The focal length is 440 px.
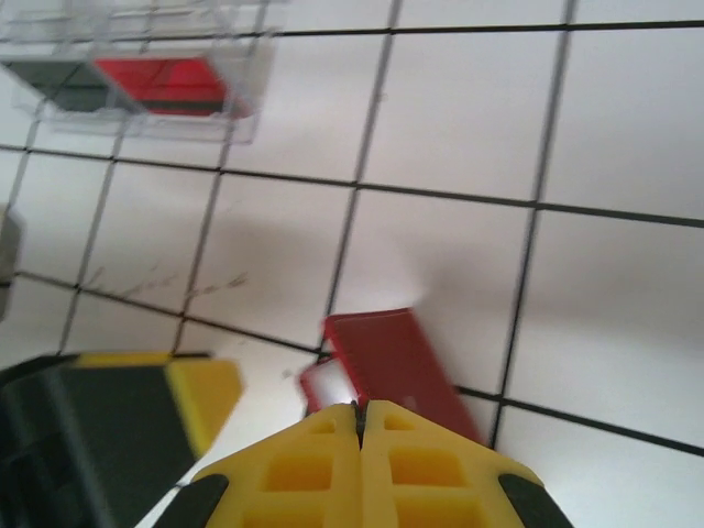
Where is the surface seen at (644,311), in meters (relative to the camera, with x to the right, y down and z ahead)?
(0.135, 0.020, 0.199)

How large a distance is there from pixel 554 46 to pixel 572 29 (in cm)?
1.3

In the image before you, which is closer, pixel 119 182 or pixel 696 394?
pixel 696 394

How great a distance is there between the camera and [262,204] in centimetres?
27.8

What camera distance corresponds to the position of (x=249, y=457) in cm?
6.8

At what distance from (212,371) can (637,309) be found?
0.191 meters

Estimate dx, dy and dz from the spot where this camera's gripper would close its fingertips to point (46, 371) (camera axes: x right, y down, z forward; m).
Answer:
(-0.098, -0.002, 0.042)

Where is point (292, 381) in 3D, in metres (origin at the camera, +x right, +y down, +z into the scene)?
(-0.034, 0.065, 0.251)

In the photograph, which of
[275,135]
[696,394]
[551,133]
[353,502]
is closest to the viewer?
[353,502]

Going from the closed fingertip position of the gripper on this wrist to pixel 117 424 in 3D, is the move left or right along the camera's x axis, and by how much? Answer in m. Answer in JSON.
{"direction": "left", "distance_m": 0.078}

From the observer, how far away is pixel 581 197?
216 mm

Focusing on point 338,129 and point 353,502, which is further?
point 338,129

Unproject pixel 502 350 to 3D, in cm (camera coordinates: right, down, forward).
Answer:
(7.5, 4.1, 21.7)

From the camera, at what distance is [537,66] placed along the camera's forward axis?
234mm

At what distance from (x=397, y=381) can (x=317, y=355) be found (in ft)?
0.277

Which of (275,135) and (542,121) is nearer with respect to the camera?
(542,121)

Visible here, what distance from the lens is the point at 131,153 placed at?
32.3cm

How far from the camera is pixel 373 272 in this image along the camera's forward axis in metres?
0.246

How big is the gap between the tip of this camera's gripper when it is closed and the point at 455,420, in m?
0.117

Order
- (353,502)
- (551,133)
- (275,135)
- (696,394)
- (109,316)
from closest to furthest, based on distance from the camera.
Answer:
(353,502) < (696,394) < (551,133) < (275,135) < (109,316)

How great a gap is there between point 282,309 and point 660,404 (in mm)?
196

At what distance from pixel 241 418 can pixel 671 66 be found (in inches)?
11.67

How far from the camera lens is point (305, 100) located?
279 mm

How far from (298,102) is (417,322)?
0.527 ft

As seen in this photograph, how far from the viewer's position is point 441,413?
7.45 inches

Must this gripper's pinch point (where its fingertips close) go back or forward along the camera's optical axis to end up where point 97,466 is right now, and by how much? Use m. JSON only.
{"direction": "forward", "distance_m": 0.042}

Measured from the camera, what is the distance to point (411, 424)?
0.080 metres
